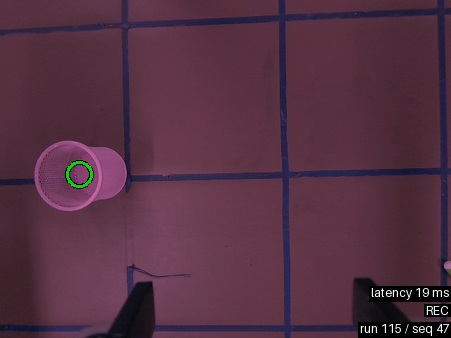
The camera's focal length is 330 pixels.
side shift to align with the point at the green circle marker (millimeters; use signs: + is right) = -246
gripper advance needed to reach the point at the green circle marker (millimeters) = 353
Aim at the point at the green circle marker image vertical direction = up
